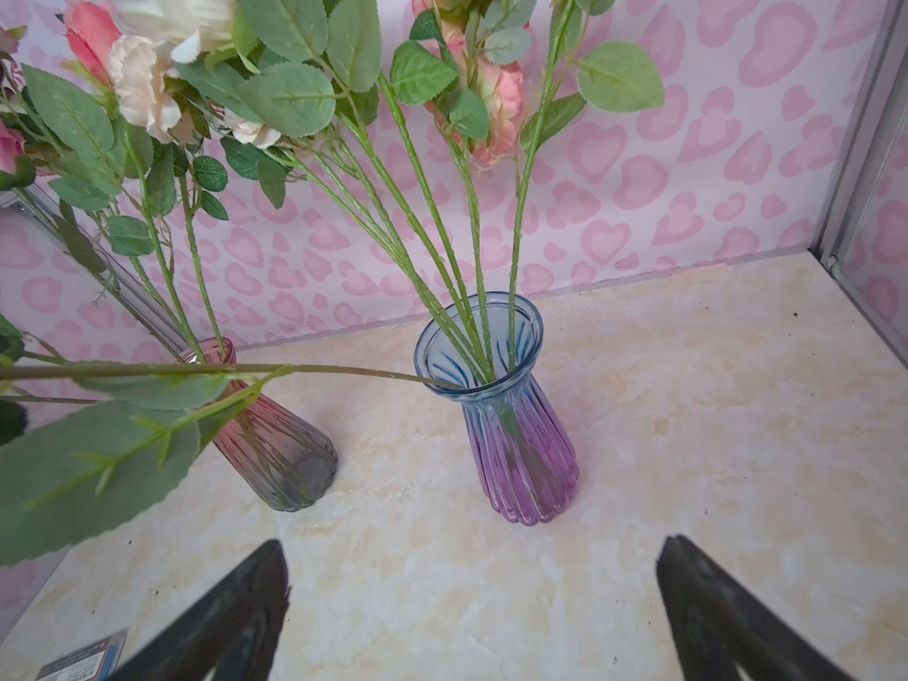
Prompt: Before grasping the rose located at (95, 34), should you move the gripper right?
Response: no

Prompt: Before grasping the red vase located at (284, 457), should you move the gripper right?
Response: no

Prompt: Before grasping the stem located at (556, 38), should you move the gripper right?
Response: yes

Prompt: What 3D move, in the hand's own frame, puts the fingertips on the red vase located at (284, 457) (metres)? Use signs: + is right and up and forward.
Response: (-0.220, -0.233, 0.290)

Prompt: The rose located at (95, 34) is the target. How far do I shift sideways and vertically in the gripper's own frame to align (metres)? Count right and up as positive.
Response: (-0.254, 0.146)

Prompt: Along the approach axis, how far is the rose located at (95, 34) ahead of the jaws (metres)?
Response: 0.263

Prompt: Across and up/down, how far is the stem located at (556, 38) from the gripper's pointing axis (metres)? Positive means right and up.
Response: (0.055, 0.137)

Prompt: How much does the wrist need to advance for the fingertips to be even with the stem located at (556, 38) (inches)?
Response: 8.7

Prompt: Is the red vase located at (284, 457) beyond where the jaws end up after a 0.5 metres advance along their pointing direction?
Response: no

